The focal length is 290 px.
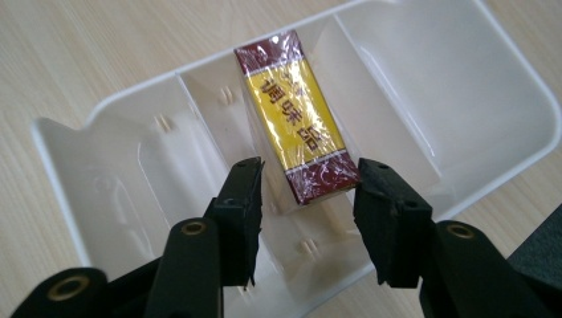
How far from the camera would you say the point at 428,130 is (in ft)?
0.759

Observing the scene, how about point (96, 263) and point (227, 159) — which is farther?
point (227, 159)

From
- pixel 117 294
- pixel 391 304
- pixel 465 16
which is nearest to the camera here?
pixel 117 294

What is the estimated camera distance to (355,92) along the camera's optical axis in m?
0.237

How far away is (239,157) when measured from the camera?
0.704 ft

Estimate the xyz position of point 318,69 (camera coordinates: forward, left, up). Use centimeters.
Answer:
(23.9, -3.2, 7.4)

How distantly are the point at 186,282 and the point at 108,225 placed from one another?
0.333 ft

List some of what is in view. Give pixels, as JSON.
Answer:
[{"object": "packet", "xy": [296, 117]}]

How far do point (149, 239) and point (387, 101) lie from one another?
0.690 feet

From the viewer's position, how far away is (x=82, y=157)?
14.0 cm

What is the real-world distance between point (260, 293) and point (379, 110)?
166 mm

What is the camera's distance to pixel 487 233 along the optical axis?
0.226 meters

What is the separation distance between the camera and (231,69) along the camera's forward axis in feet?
0.639

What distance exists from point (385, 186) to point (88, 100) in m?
0.225

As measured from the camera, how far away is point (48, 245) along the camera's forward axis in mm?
188

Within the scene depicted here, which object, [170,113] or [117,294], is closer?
[117,294]

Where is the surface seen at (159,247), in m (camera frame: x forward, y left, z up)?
(0.195, 0.082, -0.060)

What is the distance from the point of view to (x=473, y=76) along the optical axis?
182 mm
